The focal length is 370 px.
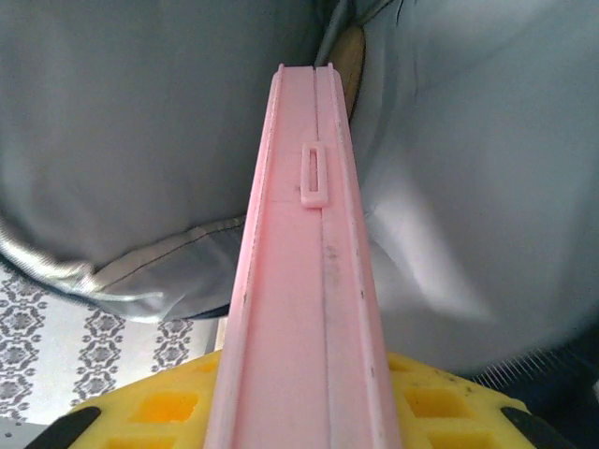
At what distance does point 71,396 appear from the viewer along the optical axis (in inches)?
26.59

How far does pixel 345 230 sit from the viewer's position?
86mm

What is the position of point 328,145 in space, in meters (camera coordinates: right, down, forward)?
(0.009, -0.025, 0.109)

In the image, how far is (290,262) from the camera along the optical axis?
80 mm

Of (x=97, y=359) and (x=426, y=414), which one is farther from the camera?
(x=97, y=359)

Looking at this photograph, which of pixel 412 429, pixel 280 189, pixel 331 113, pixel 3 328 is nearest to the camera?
pixel 412 429

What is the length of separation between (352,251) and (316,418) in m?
0.035

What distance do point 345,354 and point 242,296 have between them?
2.3 cm

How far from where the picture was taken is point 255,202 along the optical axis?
95 mm

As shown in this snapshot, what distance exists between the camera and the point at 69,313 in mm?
671

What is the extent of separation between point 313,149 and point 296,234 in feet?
0.104

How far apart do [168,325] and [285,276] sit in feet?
2.489

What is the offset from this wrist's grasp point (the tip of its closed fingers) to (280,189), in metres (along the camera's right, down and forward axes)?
(-0.006, -0.046, 0.003)

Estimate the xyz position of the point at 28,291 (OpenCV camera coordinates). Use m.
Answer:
(-0.476, 0.110, 0.639)

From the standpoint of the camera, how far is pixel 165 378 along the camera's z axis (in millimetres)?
74

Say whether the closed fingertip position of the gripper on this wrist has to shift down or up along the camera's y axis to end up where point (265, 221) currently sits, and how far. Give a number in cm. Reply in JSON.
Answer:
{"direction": "up", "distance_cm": 3.7}

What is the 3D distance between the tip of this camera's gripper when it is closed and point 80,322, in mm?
728

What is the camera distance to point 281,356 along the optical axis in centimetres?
6.5

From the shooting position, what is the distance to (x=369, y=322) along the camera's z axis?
68mm

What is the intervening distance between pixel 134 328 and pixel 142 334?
0.020 m

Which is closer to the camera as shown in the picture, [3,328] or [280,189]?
[280,189]

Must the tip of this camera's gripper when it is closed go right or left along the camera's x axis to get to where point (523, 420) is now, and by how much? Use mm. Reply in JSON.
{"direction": "right", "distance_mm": 36}

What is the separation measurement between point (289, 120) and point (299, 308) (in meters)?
0.071

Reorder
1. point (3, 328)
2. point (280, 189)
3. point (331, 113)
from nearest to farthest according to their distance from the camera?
point (280, 189) → point (331, 113) → point (3, 328)

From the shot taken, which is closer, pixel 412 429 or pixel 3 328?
pixel 412 429

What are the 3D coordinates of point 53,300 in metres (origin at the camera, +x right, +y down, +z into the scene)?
(-0.444, 0.131, 0.658)

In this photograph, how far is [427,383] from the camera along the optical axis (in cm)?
7.1
